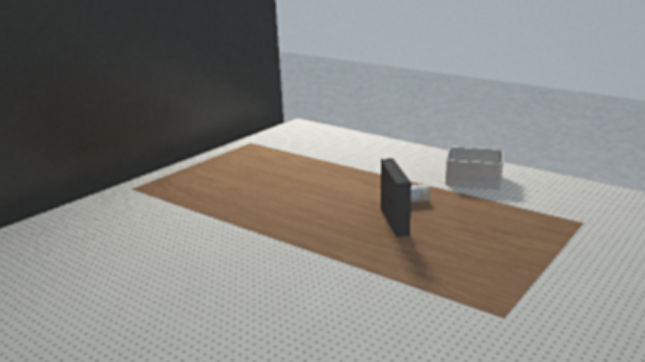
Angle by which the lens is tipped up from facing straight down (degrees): 68°
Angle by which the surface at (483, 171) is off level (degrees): 90°
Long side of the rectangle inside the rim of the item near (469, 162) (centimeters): 8.7 centimeters
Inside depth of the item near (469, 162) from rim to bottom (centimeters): 4.3 centimeters
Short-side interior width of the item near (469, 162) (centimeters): 6.4 centimeters
